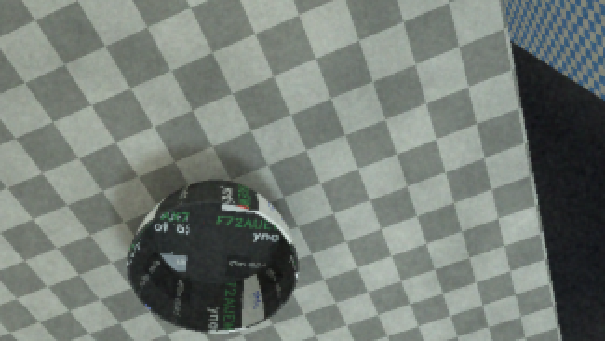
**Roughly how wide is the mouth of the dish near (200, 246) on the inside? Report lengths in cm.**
11 centimeters

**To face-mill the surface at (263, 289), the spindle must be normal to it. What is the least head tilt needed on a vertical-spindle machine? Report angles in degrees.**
75 deg

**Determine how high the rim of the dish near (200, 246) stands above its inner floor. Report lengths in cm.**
4 centimeters

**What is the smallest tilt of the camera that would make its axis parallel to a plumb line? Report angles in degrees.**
29 deg

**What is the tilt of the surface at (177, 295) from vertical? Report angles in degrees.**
15 deg

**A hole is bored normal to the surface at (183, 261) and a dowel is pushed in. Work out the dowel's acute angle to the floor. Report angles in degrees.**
89 deg

